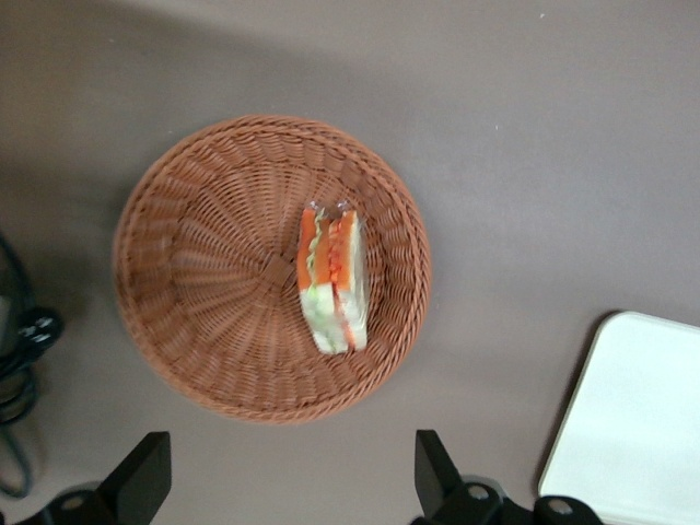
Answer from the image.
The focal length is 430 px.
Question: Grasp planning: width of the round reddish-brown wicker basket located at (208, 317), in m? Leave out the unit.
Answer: 0.292

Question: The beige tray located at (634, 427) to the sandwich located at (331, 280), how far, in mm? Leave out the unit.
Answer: 439

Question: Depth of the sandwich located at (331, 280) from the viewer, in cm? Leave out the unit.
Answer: 32.6

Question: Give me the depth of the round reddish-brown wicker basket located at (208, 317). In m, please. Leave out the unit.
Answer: 0.437

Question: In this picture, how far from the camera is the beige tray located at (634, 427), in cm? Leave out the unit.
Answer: 50.8

